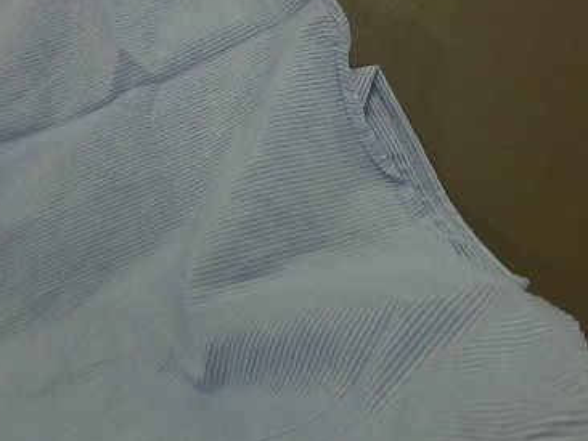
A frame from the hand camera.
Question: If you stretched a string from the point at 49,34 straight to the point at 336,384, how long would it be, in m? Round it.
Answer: Approx. 0.26 m

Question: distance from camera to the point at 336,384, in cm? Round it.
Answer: Approx. 33 cm

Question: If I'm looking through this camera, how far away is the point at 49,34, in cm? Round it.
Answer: Approx. 43 cm

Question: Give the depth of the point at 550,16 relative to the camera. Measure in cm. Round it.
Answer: Approx. 39 cm

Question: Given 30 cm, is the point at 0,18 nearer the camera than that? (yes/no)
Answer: No

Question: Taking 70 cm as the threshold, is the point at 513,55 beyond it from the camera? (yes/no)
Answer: No

